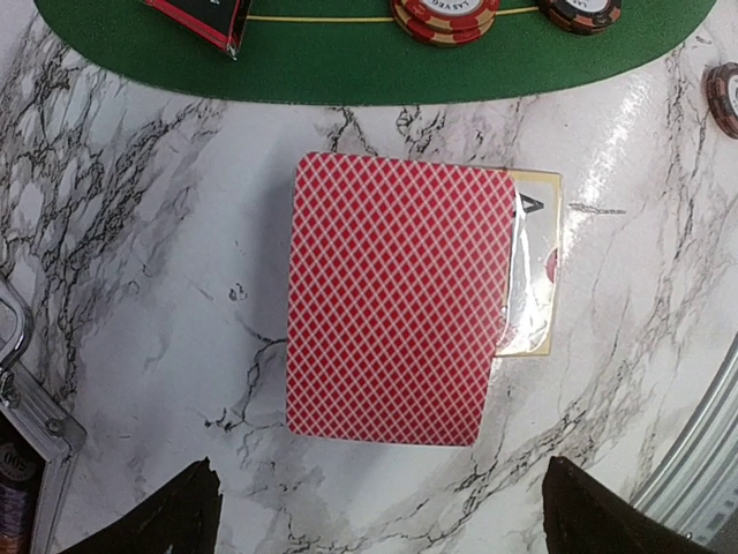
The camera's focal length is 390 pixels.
The width of the red-backed card deck at (400, 254) is 6.3 cm.
